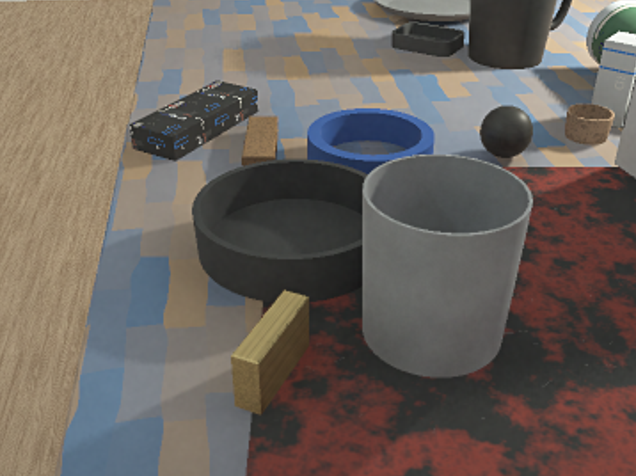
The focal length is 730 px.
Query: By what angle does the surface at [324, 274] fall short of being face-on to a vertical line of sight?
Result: 88°
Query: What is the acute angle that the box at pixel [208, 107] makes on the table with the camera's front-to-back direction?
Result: 30°
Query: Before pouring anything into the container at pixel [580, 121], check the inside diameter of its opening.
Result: 33 millimeters
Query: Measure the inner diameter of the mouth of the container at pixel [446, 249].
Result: 76 millimeters
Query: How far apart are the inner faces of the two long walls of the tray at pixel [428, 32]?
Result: 47 millimeters
